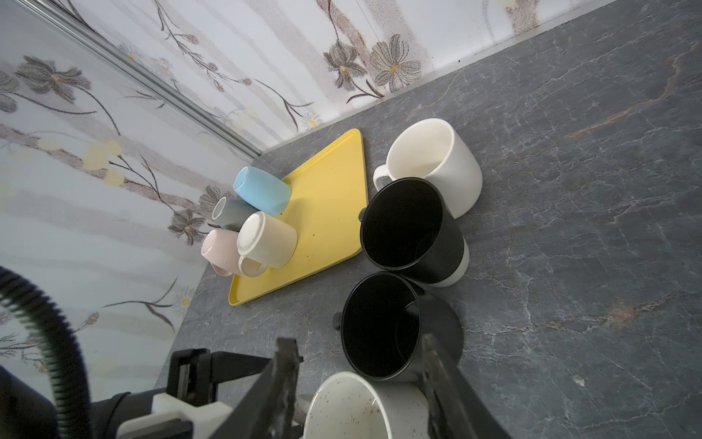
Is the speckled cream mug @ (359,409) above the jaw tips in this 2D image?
No.

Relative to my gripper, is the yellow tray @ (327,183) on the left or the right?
Left.

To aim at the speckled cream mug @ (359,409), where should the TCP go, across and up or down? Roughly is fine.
0 cm right / 21 cm down.

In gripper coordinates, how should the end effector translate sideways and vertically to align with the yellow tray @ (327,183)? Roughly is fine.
6 cm left / 9 cm down.

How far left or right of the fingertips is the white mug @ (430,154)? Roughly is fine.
9 cm right.

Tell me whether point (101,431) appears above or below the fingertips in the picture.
Below.

